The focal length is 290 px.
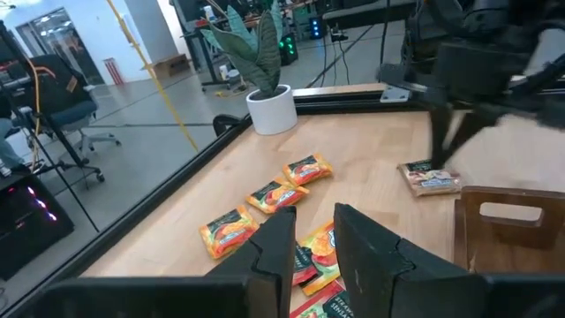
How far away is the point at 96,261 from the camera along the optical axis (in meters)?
0.36

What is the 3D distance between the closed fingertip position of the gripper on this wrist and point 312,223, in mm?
233

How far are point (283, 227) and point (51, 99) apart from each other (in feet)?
11.73

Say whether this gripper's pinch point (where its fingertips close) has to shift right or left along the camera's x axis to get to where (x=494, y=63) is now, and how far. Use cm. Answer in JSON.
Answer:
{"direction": "right", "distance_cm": 14.9}

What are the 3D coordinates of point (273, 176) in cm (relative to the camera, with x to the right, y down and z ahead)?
(-1.8, 2.2, 44.5)

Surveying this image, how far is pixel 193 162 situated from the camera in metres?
0.51

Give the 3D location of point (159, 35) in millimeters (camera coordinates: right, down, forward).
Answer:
(-2450, -2467, 5540)

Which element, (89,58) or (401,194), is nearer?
(401,194)

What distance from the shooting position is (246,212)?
1.238ft

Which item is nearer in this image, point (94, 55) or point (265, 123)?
point (265, 123)

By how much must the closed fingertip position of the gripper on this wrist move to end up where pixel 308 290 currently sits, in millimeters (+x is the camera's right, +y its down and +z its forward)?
(11, 97, 150)

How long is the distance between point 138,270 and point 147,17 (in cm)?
625.2

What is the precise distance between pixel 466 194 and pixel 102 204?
2.57 meters

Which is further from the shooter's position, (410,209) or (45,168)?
(45,168)

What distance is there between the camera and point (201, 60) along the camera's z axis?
494.8cm

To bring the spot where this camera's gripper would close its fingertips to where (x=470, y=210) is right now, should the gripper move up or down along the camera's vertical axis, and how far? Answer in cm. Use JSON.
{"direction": "down", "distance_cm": 2.3}

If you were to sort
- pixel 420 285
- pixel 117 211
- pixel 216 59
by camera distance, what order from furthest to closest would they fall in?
pixel 216 59
pixel 117 211
pixel 420 285

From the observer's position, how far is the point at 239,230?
1.128 ft

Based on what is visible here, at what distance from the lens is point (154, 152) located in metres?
2.92

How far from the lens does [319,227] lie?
0.32 metres

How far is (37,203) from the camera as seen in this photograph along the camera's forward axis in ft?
6.20

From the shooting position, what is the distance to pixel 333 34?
110.8cm

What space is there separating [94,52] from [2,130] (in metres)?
3.76

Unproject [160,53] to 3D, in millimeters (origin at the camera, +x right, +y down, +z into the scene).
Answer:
(-2480, -2163, 5654)

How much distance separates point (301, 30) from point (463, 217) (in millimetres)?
5744

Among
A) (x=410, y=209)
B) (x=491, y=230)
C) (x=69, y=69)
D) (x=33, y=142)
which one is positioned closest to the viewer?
(x=491, y=230)

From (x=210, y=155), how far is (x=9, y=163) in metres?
2.35
